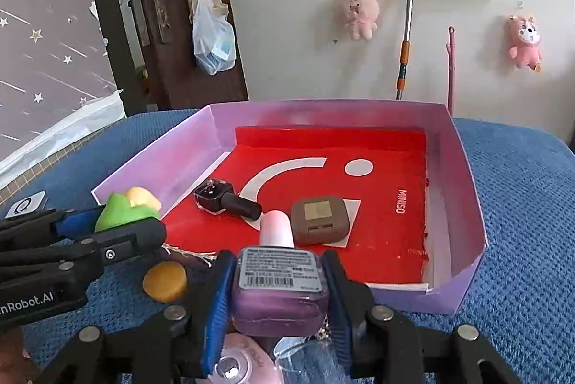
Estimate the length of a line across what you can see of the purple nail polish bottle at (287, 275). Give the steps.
Physical size ≈ 3.3 cm
Edge pixels: (235, 271), (325, 279)
Size in the image = √((325 − 235)² + (279 − 271)²) = 90 px
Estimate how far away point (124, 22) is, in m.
1.983
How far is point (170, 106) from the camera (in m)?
0.859
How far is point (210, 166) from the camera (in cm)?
39.3
